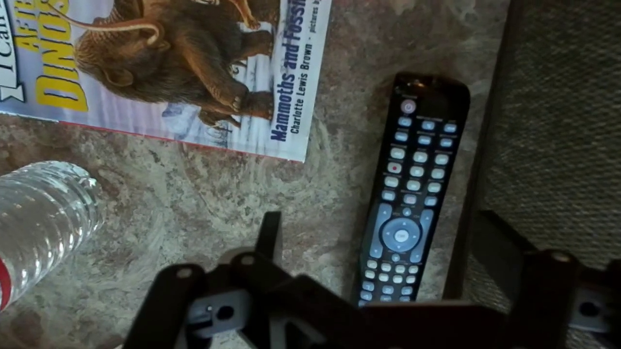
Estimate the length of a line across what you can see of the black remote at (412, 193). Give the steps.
True span ~ 4.7 cm
Edges: (373, 185), (442, 199)
Span in pixels = sqrt((442 - 373)**2 + (199 - 185)**2) = 70 px
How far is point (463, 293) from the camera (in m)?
0.271
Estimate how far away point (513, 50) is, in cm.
21.2
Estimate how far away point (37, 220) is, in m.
0.205
